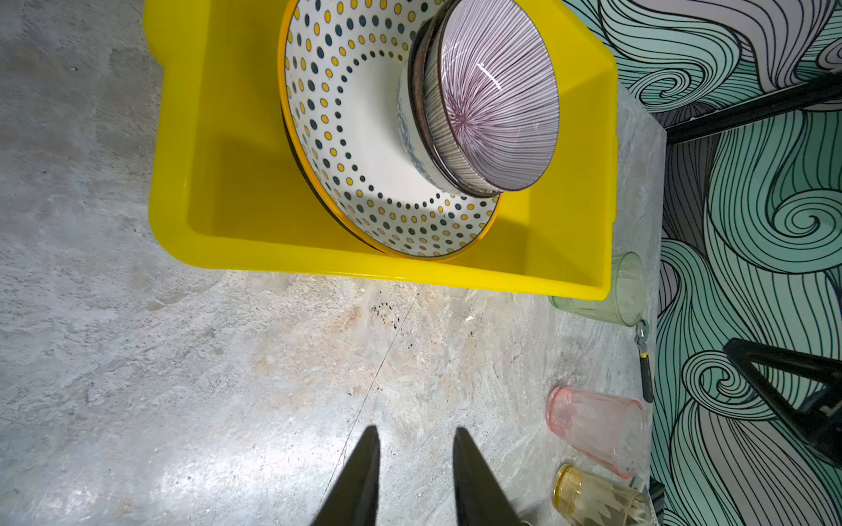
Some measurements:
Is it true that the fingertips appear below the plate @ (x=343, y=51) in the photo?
Yes.
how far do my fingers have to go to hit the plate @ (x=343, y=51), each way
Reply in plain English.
The displacement from the fingertips to the plate @ (x=343, y=51) in the end-effector frame is 4.8 cm to the left, 12.4 cm up and 19.7 cm forward.
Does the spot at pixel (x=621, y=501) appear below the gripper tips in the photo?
Yes.
